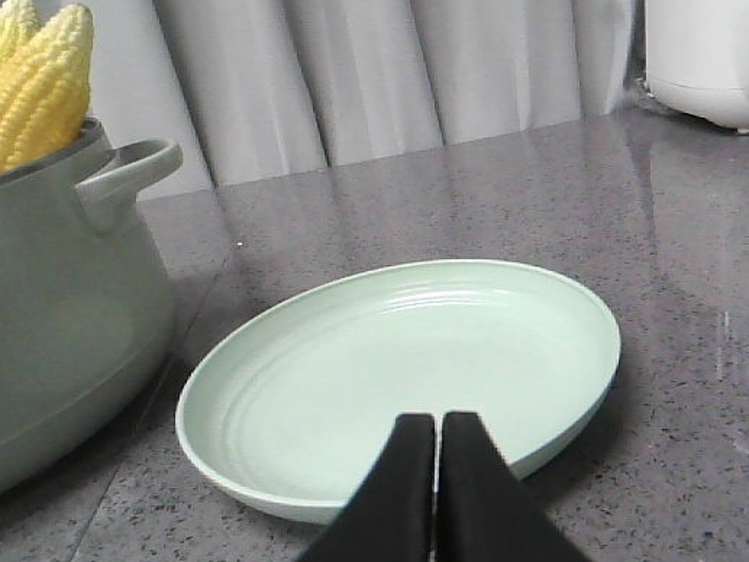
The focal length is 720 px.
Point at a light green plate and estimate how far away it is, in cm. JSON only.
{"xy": [286, 413], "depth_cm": 33.8}
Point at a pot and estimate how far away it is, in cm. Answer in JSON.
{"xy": [73, 290], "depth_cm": 31.9}
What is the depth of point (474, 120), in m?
0.79
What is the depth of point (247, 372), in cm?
36.2
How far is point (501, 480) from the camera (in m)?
0.09
